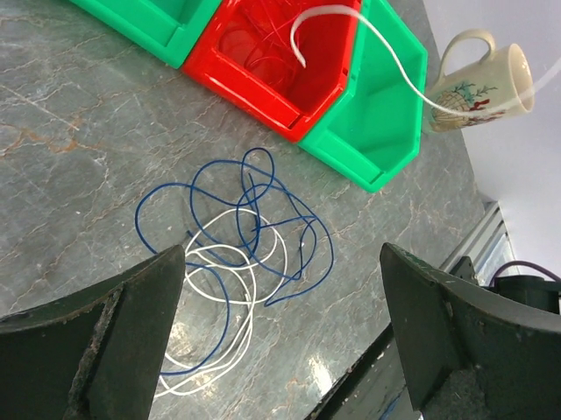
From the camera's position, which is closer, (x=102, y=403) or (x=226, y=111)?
(x=102, y=403)

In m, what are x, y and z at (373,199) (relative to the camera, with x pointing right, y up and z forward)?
(0.112, 0.015, 0.435)

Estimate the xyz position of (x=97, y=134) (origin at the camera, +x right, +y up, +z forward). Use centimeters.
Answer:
(-13.2, 5.4, 24.0)

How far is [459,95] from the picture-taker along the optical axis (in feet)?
1.533

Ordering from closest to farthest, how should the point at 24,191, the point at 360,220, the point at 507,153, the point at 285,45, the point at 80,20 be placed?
the point at 24,191, the point at 80,20, the point at 285,45, the point at 360,220, the point at 507,153

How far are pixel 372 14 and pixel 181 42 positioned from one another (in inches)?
8.83

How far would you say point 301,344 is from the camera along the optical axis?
33.3 centimetres

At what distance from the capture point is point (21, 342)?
5.8cm

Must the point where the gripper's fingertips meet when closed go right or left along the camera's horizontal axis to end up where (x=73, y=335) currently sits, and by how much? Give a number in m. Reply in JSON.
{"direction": "left", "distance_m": 0.043}

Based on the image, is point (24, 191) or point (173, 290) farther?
point (24, 191)

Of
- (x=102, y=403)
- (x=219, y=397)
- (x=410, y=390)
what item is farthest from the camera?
(x=219, y=397)

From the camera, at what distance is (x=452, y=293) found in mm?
89

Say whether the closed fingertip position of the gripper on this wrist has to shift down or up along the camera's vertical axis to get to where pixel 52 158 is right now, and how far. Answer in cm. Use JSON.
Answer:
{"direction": "up", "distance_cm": 5.3}

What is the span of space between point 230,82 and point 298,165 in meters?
0.118

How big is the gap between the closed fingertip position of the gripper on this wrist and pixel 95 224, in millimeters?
153

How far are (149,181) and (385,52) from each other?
31.4 centimetres

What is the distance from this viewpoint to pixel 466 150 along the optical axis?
64.1 cm

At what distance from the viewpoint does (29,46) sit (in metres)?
0.220

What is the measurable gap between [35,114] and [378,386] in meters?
0.417

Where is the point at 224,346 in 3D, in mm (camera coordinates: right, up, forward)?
(-50, -112, 282)

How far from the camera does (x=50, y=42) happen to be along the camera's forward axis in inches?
8.97

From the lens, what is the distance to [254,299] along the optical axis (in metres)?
0.305

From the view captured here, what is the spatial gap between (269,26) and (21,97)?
0.237 metres

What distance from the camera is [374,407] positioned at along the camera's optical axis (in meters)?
0.387

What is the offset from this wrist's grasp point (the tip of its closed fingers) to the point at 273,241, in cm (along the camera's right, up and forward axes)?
(-1.0, -1.0, 17.7)

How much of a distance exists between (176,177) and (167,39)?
10.0cm

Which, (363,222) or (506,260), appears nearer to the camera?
(363,222)
